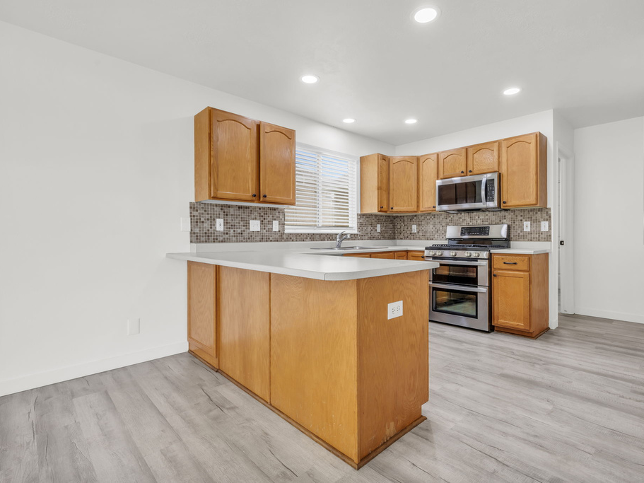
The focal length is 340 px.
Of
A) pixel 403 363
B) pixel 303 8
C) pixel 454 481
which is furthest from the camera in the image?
pixel 303 8

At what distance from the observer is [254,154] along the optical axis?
10.6 ft

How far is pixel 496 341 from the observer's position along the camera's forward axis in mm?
3350

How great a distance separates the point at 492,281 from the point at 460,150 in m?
1.71

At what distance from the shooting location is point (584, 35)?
231cm

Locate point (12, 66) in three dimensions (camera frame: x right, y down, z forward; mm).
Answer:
(-2100, -1192, 2393)

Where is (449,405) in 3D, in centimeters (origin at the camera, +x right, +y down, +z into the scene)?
(78, 101, 205)

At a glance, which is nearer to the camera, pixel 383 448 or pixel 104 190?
pixel 383 448

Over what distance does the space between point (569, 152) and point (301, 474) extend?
480 centimetres

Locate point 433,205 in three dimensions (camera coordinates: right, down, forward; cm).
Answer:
(153, -49, 458)

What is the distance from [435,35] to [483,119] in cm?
211

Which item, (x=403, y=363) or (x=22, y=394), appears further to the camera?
(x=22, y=394)

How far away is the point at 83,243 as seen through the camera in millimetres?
2637

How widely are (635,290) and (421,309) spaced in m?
3.86

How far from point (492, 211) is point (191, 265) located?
361 cm

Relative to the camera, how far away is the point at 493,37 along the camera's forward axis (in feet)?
7.78

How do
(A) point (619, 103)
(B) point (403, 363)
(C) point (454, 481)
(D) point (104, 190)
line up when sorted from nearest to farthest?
(C) point (454, 481) → (B) point (403, 363) → (D) point (104, 190) → (A) point (619, 103)

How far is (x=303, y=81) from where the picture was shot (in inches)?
123

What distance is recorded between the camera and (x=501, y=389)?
88.6 inches

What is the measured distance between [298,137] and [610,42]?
2926 millimetres

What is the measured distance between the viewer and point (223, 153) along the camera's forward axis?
9.94ft

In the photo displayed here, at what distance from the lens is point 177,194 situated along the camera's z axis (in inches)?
122

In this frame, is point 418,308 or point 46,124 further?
point 46,124
